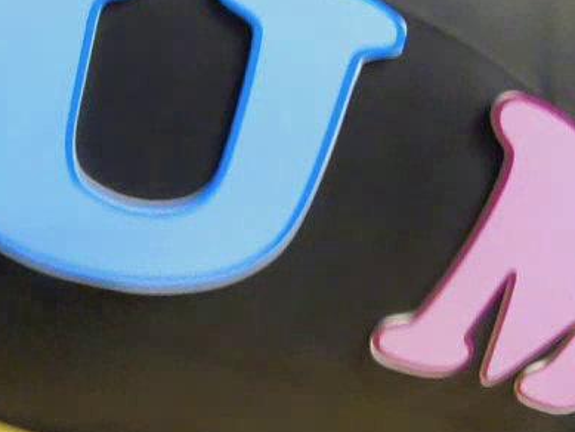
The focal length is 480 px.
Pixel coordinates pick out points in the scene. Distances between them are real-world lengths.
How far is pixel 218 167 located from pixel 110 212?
87mm

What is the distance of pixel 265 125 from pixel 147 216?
0.379 ft

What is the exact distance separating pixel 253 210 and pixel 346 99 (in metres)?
0.12

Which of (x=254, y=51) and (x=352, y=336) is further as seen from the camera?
(x=352, y=336)

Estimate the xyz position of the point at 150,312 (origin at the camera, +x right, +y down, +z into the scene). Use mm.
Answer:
(-116, 93, 381)

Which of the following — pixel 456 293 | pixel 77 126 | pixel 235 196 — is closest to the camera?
pixel 77 126

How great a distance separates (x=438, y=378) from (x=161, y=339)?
0.943 ft

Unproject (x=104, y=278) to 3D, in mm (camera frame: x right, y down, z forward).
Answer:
(-143, 54, 347)

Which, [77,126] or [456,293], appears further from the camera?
[456,293]

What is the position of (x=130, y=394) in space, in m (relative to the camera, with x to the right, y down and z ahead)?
(-0.153, 0.204, 0.426)

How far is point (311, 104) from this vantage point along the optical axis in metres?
0.33

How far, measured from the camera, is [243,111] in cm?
32.6

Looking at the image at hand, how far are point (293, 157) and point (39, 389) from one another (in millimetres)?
368

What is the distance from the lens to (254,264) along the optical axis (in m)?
0.37

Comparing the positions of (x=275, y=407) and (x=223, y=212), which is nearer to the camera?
(x=223, y=212)

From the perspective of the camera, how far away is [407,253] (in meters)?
0.39

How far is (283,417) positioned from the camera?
46.4 centimetres

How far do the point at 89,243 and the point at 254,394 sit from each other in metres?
0.24

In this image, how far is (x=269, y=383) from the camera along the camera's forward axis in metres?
0.44

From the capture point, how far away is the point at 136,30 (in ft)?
0.97

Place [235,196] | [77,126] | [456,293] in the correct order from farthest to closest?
[456,293]
[235,196]
[77,126]

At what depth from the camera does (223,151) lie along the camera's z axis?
336 mm

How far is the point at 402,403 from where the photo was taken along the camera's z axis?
469 mm
